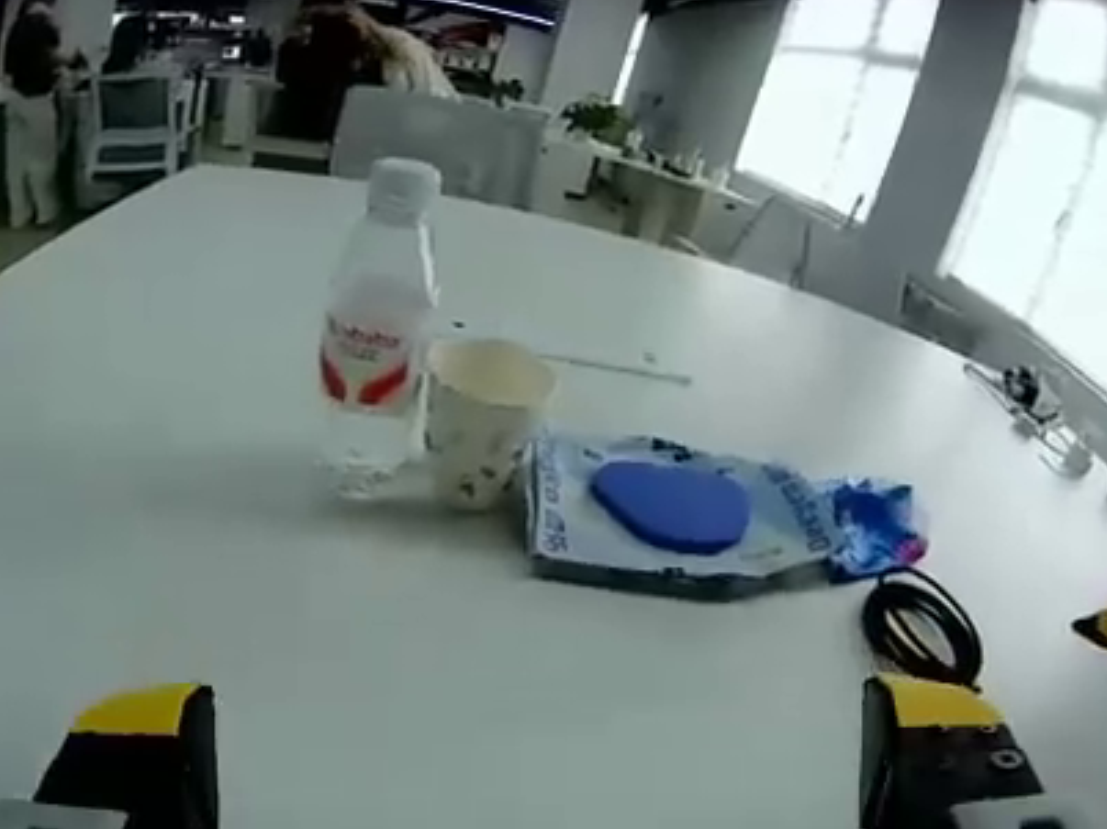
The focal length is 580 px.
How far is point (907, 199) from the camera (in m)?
2.435
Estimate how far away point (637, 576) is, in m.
0.313
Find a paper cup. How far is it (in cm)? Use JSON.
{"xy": [486, 384], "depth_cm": 29.1}
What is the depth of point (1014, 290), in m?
1.859
